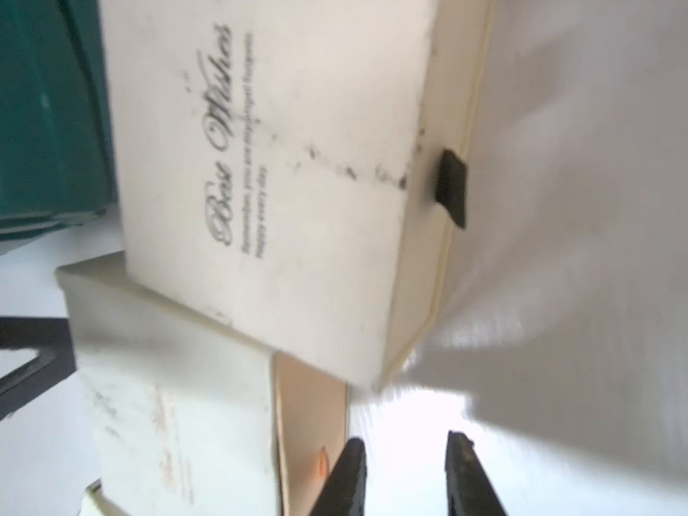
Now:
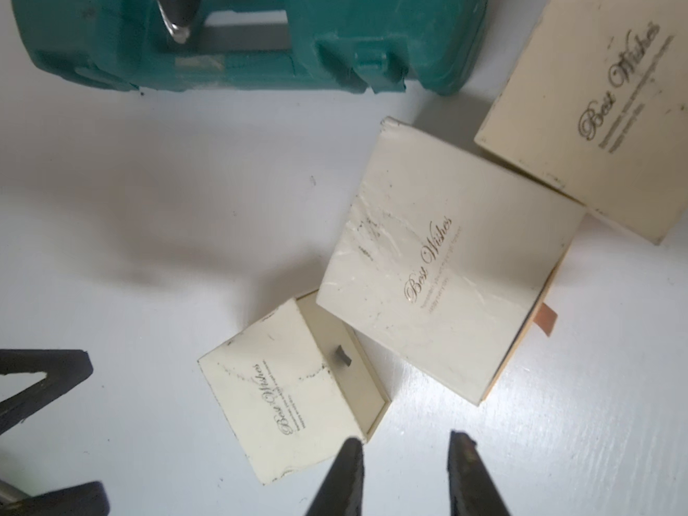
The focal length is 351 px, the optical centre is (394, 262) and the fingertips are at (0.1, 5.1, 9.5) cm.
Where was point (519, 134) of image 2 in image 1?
[159, 259]
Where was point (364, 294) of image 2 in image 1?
[133, 482]
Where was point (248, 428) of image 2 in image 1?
out of view
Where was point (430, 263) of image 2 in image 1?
[167, 442]
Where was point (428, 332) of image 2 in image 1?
out of view
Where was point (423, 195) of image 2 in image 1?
[125, 356]
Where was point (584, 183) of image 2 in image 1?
[250, 313]
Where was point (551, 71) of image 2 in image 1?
[145, 153]
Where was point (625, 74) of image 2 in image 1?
[223, 126]
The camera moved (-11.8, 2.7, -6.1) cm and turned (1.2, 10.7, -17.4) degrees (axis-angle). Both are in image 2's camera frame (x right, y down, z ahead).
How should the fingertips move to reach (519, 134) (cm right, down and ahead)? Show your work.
Same point in image 1: (159, 259)
Lens distortion: small
With the camera's turn undone = (159, 259) rotated by (-1.2, -10.7, 17.4) degrees = (64, 174)
Disparity in x = 64 - 519 = -455 px
Pixels from centre = 64 - 394 = -330 px
Depth = (focal length * move right - pixels from centre * move ahead) / disparity = (351 * (-11.8) - (-330) * (-6.1)) / (-455) = (-4141.8 - 2013) / (-455) = -6154.8 / (-455) = 13.5 cm
Right of the camera: about 4.8 cm
Down from the camera: about -4.6 cm
Offset = (right, down, depth) - fingertips = (4.8, -4.6, 13.5) - (0.1, 5.1, 9.5) = (4.7, -9.7, 4.0) cm
Is that point where the fingertips would close? no
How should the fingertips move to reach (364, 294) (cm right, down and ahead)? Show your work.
Same point in image 1: (133, 482)
Lens distortion: small
With the camera's turn undone = (133, 482) rotated by (-1.2, -10.7, 17.4) degrees = (-64, 420)
Disparity in x = -64 - 364 = -428 px
Pixels from centre = -64 - 394 = -458 px
Depth = (focal length * move right - pixels from centre * move ahead) / disparity = (351 * (-11.8) - (-458) * (-6.1)) / (-428) = (-4141.8 - 2793.8) / (-428) = -6935.6 / (-428) = 16.2 cm
Right of the camera = (x - centre x) * depth / focal length = (364 - 394) * 16.2 / 351 = -1.4 cm
Down from the camera = (y - centre y) * depth / focal length = (294 - 262) * 16.2 / 351 = 1.5 cm
Offset = (right, down, depth) - fingertips = (-1.4, 1.5, 16.2) - (0.1, 5.1, 9.5) = (-1.5, -3.6, 6.7) cm
Is that point where the fingertips would close? no
